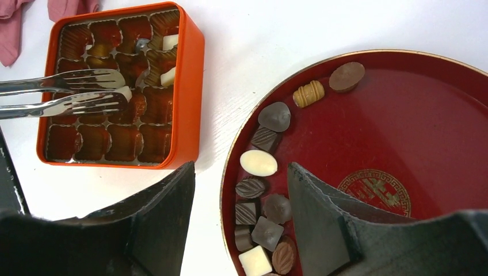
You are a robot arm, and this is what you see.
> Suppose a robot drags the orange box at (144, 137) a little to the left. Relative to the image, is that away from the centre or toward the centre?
Away from the centre
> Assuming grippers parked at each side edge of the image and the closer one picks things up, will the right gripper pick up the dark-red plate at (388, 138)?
Yes
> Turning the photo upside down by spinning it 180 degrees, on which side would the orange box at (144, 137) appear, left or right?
Right
